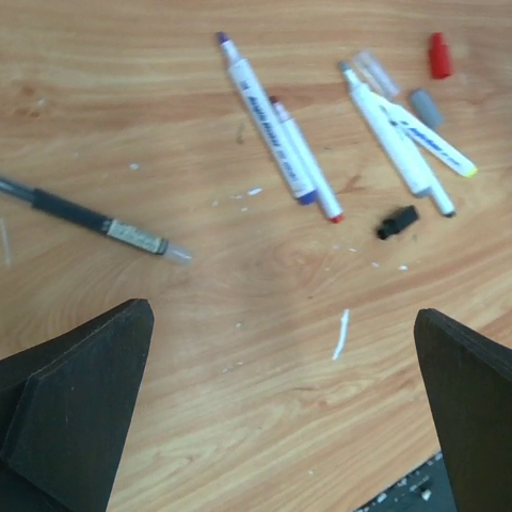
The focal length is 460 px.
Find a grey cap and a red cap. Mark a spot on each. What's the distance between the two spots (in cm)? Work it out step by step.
Grey cap: pixel (430, 116), depth ≈ 34.7 cm
Red cap: pixel (440, 53), depth ≈ 35.4 cm
Offset across the image ≈ 5.3 cm
Depth offset = 35.4 − 34.7 = 0.7 cm
Straight-line distance = √(offset across the image² + depth offset²) = √(5.3² + 0.7²) = 5.3 cm
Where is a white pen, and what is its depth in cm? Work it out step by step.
Location: (242, 74)
Opposite edges: (220, 32), (310, 202)
Apparent size = √((310 − 220)² + (202 − 32)²) = 192 px
Real size ≈ 11.1 cm
Distance from the camera = focal length × real size ÷ apparent size = 460 × 11.1 ÷ 192 = 26.6 cm
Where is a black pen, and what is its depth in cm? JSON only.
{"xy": [44, 202], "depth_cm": 21.3}
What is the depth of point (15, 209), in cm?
21.0
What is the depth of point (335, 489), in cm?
28.6
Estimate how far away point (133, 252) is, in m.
0.24
